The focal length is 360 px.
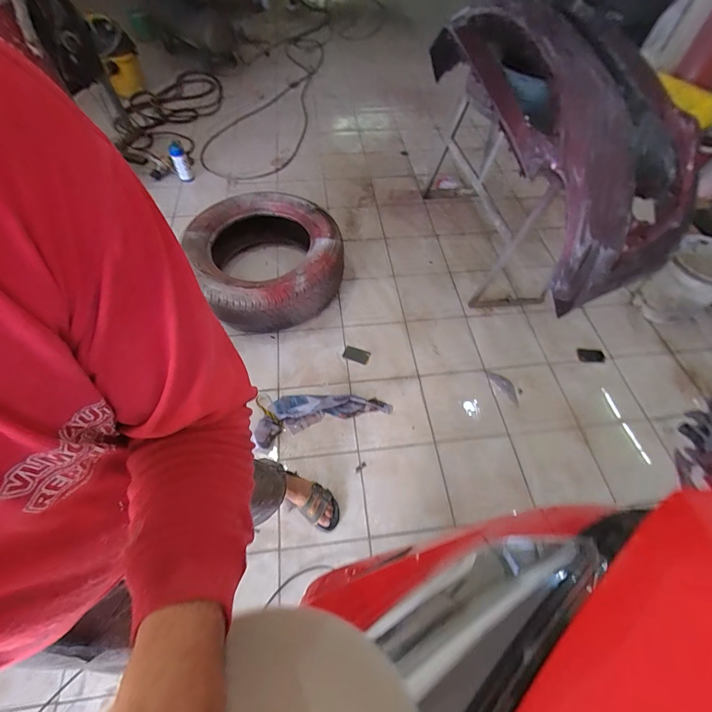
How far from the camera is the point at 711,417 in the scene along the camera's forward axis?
4.913 ft

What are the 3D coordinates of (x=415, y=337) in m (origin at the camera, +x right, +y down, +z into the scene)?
(0.267, -0.085, 1.631)

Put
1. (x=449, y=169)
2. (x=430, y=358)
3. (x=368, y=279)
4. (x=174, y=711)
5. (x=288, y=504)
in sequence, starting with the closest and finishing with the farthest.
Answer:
(x=174, y=711) < (x=288, y=504) < (x=430, y=358) < (x=368, y=279) < (x=449, y=169)

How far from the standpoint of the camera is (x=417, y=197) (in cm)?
211.0

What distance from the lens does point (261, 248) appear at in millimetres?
1852

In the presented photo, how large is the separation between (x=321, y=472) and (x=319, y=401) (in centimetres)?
27.1

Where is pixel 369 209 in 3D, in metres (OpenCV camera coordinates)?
(0.079, -0.833, 2.051)

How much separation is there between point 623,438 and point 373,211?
1616 mm

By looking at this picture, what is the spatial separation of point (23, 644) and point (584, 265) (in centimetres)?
158.1

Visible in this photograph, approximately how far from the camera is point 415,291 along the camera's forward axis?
1.768 metres

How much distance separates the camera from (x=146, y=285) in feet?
0.668

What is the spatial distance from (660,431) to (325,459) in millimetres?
1360

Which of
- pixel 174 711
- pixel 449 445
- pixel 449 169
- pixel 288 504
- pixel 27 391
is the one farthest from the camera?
pixel 449 169

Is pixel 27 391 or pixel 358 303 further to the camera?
pixel 358 303

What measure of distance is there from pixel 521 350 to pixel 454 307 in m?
0.361

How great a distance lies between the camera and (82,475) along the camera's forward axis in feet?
0.818

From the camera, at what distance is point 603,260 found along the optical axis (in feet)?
4.194

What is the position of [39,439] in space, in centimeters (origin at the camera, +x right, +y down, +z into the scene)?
(-17.1, 4.5, 19.5)

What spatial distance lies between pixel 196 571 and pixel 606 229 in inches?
60.17

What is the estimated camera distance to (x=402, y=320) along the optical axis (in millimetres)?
1669

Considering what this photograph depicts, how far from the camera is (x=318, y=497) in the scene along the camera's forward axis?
1.224m
